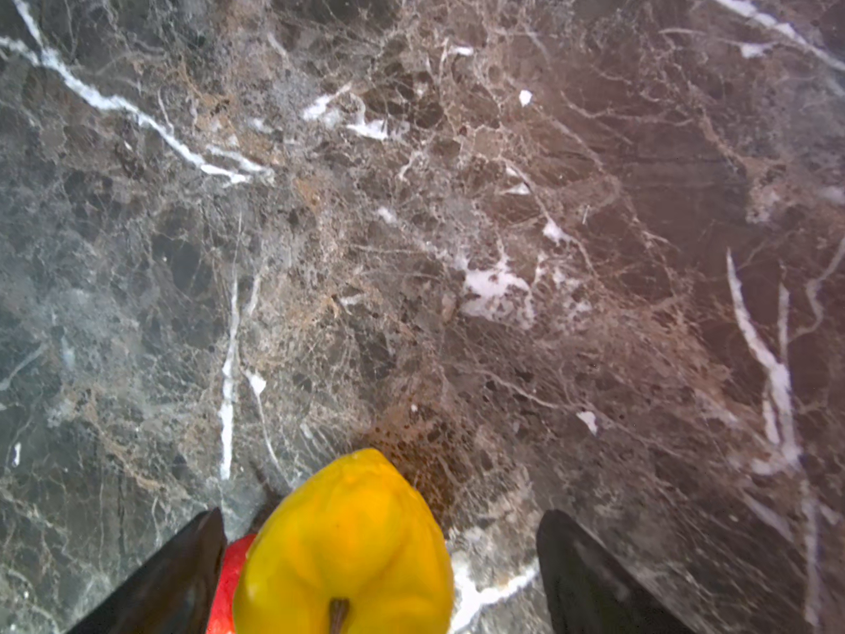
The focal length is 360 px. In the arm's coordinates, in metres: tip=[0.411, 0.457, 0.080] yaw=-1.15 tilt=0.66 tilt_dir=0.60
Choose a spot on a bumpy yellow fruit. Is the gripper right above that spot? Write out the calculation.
Bumpy yellow fruit: at (348, 542)
Where the gripper would land: (374, 527)
Error right in the image ≈ -0.007 m
Error up in the image ≈ -0.003 m
Image right, in the arm's axes = (cos(yaw), sin(yaw)) = (cos(-1.15), sin(-1.15)) = (0.408, -0.913)
Image up, in the arm's axes = (-sin(yaw), cos(yaw)) = (0.913, 0.408)
Move = error right · image right + error up · image up = -0.007 · (0.408, -0.913) + (-0.003) · (0.913, 0.408) = (-0.006, 0.005) m
Target = tip + move = (0.411, 0.457) + (-0.006, 0.005) = (0.405, 0.462) m
Distance to move = √((-0.006)² + 0.005²) = 0.008 m
Lined up (within 0.02 m)? 0.008 < 0.02, so yes
